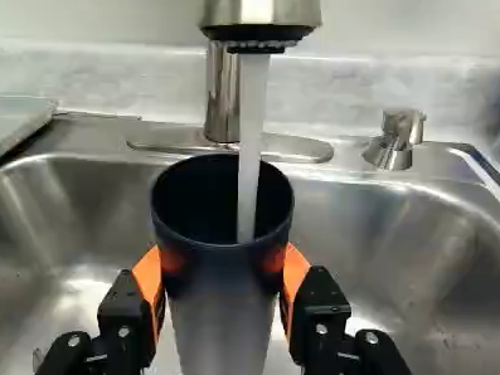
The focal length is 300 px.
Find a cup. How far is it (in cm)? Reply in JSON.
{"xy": [223, 282], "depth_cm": 12.9}
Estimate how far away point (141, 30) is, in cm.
41.7
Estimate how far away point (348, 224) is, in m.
0.36
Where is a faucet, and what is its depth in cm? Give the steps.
Position in the image: (388, 152)
Edge pixels: (381, 169), (411, 110)
Size in pixels = √((411 − 381)² + (169 − 110)²) = 66 px
True size ≈ 6.9 cm
Depth = focal length × true size ÷ size in pixels = 300 × 6.9 ÷ 66 = 31.4 cm
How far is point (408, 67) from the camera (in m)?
0.37
